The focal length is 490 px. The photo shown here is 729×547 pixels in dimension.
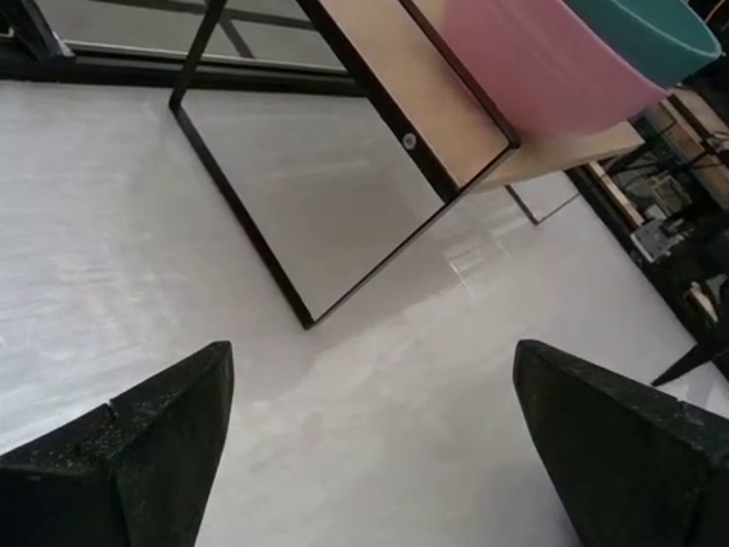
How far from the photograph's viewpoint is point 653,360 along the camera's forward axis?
23.82 inches

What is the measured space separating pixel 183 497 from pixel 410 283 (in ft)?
1.143

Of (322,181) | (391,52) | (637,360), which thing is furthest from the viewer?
(637,360)

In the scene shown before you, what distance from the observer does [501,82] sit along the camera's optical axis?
24.8 centimetres

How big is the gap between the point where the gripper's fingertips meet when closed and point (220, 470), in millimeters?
176

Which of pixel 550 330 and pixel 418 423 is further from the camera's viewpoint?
pixel 550 330

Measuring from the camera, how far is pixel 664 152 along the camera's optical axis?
1.733 metres

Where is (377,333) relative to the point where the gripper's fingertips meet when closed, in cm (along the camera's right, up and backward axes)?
(0.6, -2.4, -25.3)

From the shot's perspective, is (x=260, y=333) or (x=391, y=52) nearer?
(x=391, y=52)

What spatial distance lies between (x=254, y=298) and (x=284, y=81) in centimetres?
23.2

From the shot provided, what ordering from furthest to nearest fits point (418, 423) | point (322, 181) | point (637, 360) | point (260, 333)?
1. point (637, 360)
2. point (322, 181)
3. point (418, 423)
4. point (260, 333)

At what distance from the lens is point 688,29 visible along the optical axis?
289mm

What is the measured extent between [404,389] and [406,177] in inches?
9.22

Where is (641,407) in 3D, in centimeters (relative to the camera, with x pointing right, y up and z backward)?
(4.0, -2.0, -7.4)

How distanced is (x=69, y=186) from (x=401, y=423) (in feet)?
0.842

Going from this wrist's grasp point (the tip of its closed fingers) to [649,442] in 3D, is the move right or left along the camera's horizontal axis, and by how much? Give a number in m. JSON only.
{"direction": "right", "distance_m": 0.037}

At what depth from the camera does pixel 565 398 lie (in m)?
0.089

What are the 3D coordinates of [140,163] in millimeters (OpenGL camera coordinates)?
(-149, 73, -317)

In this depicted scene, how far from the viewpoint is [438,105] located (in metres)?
0.242

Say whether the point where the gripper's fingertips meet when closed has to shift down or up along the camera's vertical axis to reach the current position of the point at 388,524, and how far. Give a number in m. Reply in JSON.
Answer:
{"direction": "down", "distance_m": 0.127}

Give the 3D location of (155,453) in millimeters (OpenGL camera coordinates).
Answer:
(-30, -26, -67)

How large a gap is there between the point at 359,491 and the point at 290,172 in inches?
9.69

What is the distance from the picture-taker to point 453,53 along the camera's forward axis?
22.5 centimetres

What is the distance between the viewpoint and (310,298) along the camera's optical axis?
34.2cm

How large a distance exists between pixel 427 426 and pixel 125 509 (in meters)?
0.304

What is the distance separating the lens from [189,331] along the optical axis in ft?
0.904

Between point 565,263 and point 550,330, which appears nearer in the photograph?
point 550,330
